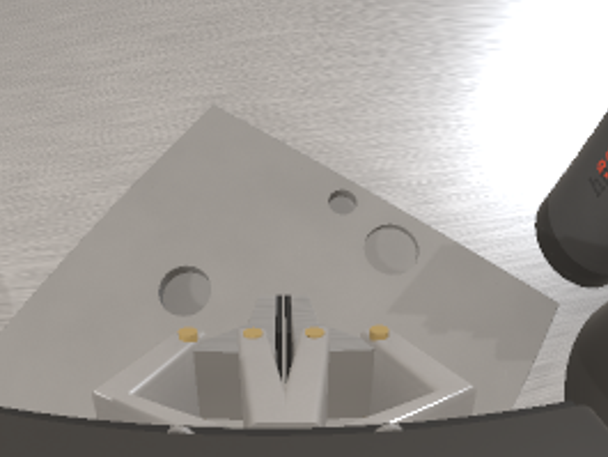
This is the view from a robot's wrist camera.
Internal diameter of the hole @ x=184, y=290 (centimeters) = 2.0 cm
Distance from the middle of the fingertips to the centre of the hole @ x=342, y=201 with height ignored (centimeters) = 6.4 cm
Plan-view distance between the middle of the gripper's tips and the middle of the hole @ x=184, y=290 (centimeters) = 4.4 cm
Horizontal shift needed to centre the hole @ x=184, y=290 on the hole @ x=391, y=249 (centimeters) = 8.0 cm
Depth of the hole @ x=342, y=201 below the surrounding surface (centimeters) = 0.5 cm
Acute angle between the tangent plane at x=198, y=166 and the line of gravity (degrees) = 90 degrees
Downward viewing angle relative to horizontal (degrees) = 63 degrees
